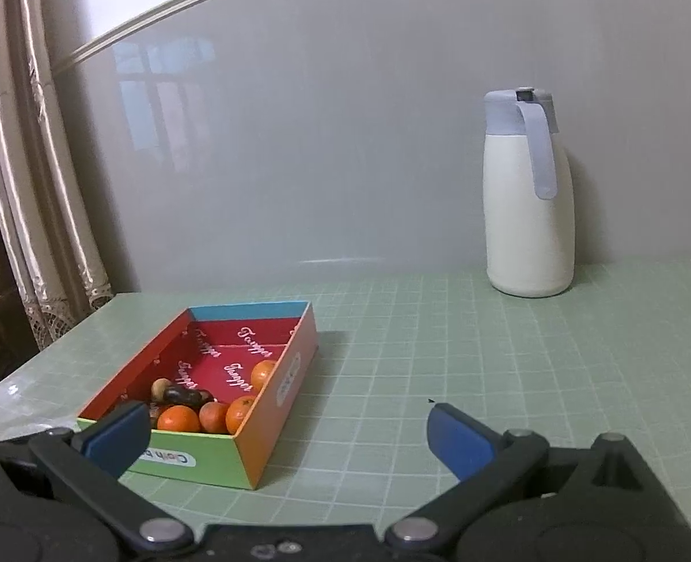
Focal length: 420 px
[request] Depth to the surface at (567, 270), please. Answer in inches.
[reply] I'd estimate 20.6 in.
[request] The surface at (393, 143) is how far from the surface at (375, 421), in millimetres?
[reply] Roughly 432 mm.
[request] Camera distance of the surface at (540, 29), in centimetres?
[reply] That's 51.0 cm.
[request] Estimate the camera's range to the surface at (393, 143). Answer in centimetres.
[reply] Roughly 63.4 cm from the viewpoint.
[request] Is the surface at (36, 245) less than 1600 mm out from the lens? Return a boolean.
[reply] True
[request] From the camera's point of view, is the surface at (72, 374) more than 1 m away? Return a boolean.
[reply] False
